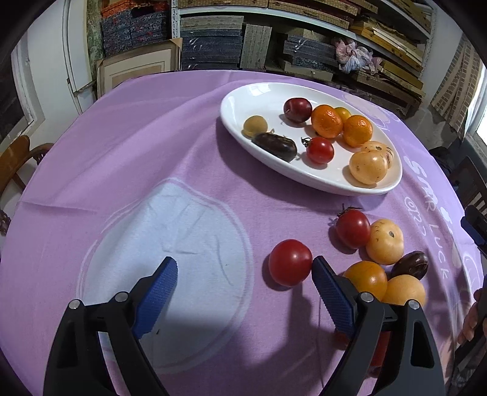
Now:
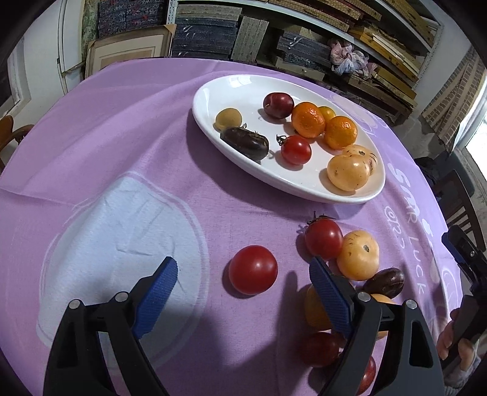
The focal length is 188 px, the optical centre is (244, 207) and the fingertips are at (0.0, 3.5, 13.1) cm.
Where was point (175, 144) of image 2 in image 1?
[208, 152]
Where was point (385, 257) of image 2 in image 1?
[408, 244]
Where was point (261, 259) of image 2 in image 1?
[296, 252]
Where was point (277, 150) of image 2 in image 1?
[303, 151]
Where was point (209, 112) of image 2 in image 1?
[236, 120]
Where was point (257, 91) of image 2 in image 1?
[276, 98]
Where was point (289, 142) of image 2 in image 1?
[313, 143]
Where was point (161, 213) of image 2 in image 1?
[203, 215]
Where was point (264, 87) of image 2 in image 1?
[282, 94]
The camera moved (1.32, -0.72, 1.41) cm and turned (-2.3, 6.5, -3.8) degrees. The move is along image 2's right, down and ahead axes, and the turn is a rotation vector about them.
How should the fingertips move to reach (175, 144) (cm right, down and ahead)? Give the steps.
Match in image 1: (208, 152)
Lens distortion: too large to triangulate
Depth by eye ~ 17.2 cm
Right of the camera ~ -6.9 cm
Down from the camera ~ -6.3 cm
From the fingertips = (right, down, depth) - fingertips = (-6.9, -6.3, 17.2) - (0.0, 3.5, 13.1) = (-6.9, -9.8, 4.1) cm
Between the fingers? no
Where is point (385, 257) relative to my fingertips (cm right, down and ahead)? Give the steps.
Match in image 1: (408, 244)
Lens distortion: too large to triangulate
Depth by eye ~ 16.1 cm
Right of the camera ~ 15.8 cm
Down from the camera ~ 5.6 cm
From the fingertips = (right, down, depth) - fingertips = (15.8, 5.6, 16.1) - (0.0, 3.5, 13.1) = (15.8, 2.1, 3.0) cm
Between the fingers? no
